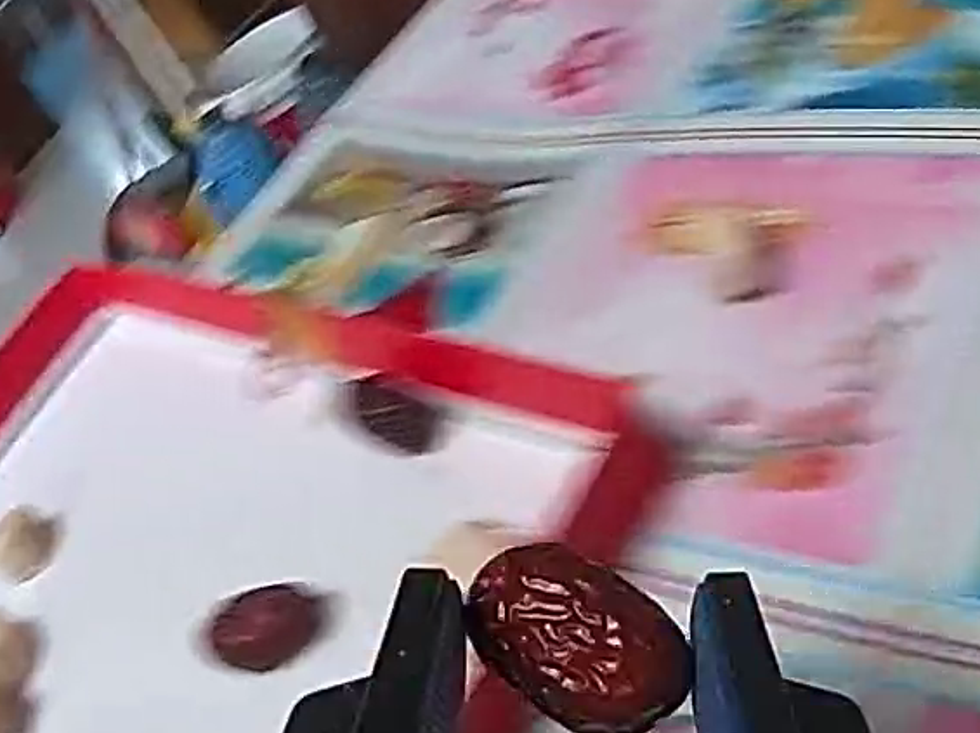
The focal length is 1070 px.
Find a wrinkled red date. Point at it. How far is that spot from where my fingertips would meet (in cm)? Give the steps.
Where the fingertips would meet: pixel (585, 619), depth ≈ 12.9 cm
Wrinkled red date: pixel (564, 626), depth ≈ 11.6 cm
Forward = object depth − fingertip depth = 11.6 − 12.9 = -1.3 cm
Right of the fingertips ≈ -0.2 cm
Down from the fingertips ≈ -0.3 cm
Distance = √(forward² + right² + down²) = √((-1.3)² + (-0.2)² + (-0.3)²) = 1.3 cm
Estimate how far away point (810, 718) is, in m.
0.09
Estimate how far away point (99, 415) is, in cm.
35.1
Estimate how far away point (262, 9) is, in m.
2.10
